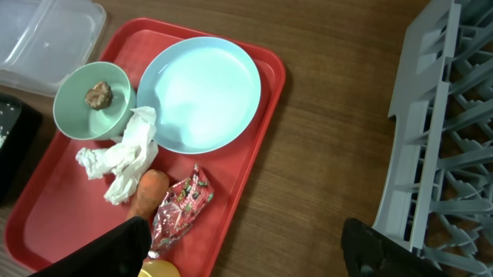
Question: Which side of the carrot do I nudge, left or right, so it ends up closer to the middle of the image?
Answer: left

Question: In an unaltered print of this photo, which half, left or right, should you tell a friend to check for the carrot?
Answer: left

